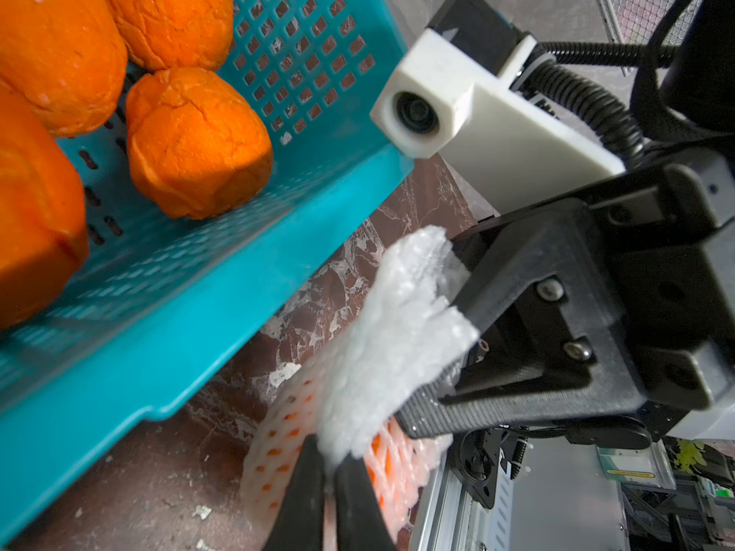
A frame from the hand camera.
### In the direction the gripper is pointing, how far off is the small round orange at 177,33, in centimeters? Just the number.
11.5

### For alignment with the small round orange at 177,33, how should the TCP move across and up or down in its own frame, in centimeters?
7.1 left; 11.7 up

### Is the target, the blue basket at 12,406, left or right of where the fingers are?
left

